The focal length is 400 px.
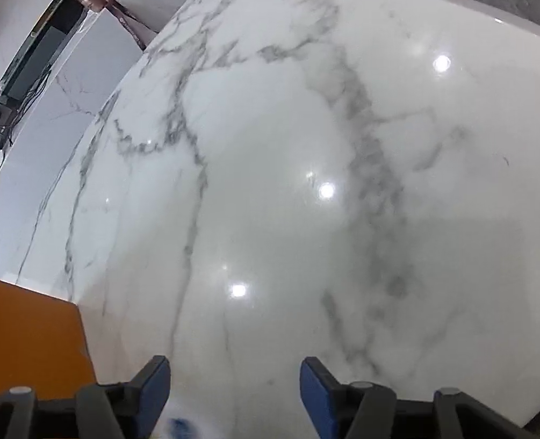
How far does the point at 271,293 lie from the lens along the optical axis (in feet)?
0.75

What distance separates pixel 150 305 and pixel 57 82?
155.3 centimetres

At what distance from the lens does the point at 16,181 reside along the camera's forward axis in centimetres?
158.1

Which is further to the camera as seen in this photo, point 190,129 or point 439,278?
point 190,129

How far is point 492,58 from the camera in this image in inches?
7.70

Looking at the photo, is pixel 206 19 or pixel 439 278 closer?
pixel 439 278

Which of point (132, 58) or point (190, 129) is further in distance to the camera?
point (132, 58)

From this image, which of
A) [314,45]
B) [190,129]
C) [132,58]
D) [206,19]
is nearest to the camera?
[314,45]

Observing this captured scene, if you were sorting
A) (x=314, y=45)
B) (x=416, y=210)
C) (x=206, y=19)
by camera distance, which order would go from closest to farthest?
(x=416, y=210) < (x=314, y=45) < (x=206, y=19)

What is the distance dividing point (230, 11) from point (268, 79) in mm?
159

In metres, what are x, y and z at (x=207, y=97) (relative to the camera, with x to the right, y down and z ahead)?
(-0.056, -0.113, 0.357)

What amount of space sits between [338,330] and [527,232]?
0.10 meters

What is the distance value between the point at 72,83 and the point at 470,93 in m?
1.68

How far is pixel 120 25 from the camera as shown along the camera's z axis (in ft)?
4.79

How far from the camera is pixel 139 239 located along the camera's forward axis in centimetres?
33.7

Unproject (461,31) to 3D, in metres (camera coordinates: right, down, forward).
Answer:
(0.122, -0.122, 0.215)

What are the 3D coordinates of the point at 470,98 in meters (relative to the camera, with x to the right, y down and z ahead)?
(0.111, -0.070, 0.197)

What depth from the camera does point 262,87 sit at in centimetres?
31.2

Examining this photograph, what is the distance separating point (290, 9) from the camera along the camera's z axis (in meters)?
0.33

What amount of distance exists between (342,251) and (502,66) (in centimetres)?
14.4

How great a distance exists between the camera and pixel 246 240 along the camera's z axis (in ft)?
0.85

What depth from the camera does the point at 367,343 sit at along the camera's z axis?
0.601 feet

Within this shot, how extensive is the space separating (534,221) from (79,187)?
48.5cm
